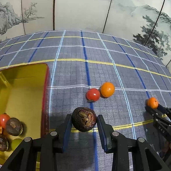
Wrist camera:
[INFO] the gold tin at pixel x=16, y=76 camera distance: 8 inches
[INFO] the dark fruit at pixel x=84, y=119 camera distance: 4 inches
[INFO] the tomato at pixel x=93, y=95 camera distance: 8 inches
